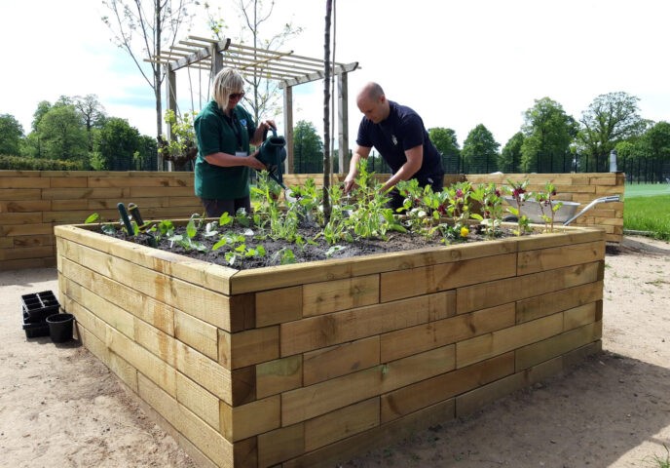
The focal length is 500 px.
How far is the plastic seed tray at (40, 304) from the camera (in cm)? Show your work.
Endpoints: (22, 310), (59, 303)
Actual span: about 26.0 cm
Span in the image = sqrt((59 - 22)^2 + (310 - 303)^2) = 38 px
Depth = focal length * actual span / span in the image = 500 * 26.0 / 38 = 342.1 cm
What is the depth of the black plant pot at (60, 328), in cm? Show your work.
Endpoints: (61, 312), (61, 344)
Actual span: about 19.4 cm
Span in the image = 344 - 312 = 32 px
Depth = focal length * actual span / span in the image = 500 * 19.4 / 32 = 303.1 cm
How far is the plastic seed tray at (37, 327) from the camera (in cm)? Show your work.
Endpoints: (22, 327), (48, 327)
Actual span: about 17.0 cm
Span in the image = 48 - 22 = 26 px
Depth = focal length * actual span / span in the image = 500 * 17.0 / 26 = 326.9 cm
